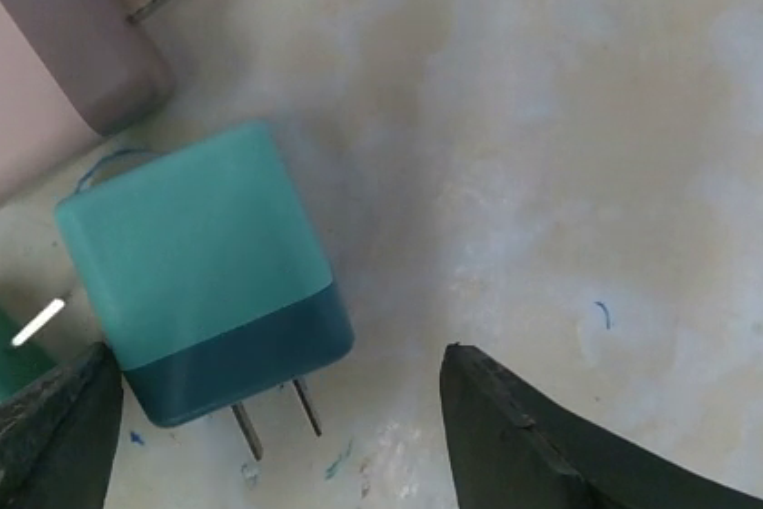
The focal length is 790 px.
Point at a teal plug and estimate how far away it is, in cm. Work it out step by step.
Location: (189, 235)
Endpoints: (156, 160), (257, 392)
Size in pixels = √((257 − 156)² + (392 − 160)²) = 253 px
Actual size ≈ 4.5 cm
Distance = focal length × actual size ÷ size in pixels = 790 × 4.5 ÷ 253 = 14.1 cm
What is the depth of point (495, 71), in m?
0.156
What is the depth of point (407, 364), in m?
0.168
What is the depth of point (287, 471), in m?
0.173
